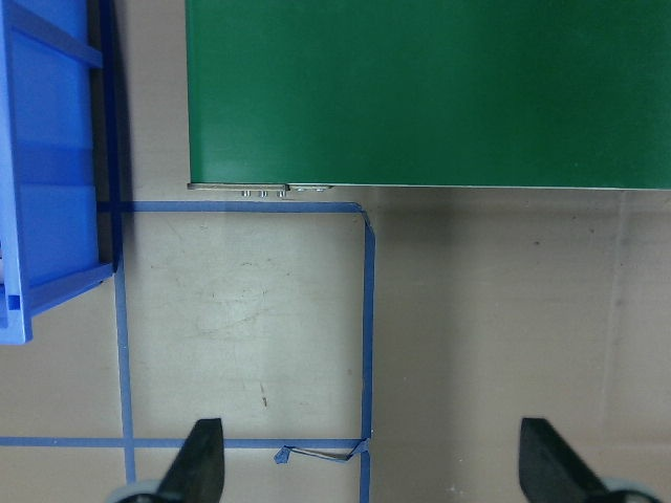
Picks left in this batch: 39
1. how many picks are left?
39 picks
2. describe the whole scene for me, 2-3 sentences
The view is of a scuffed tan surface with blue tape lines forming a rectangle, one piece of tape peeling loose near its bottom right corner. A flat dark green panel with a metal strip along part of its edge covers the top, and a blue plastic bin is partly in view on the left. Two dark gripper fingers stand apart at the bottom edge with nothing between them.
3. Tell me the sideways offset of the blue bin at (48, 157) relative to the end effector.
23.7 centimeters to the left
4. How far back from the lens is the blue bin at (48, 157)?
37.3 centimeters
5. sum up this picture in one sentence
A wrist camera looks down at a tan surface marked with blue tape, with a dark green panel at the top and part of a blue plastic bin on the left.
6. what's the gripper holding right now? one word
Nothing
